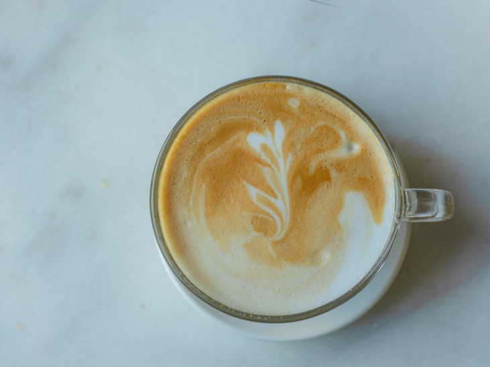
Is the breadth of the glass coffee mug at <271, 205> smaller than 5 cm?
No
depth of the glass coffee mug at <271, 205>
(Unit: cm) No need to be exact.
31 cm
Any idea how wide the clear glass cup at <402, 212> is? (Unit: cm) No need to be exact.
9 cm
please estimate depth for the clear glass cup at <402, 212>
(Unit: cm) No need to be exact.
31 cm
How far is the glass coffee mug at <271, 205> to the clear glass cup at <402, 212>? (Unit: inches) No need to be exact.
2 in
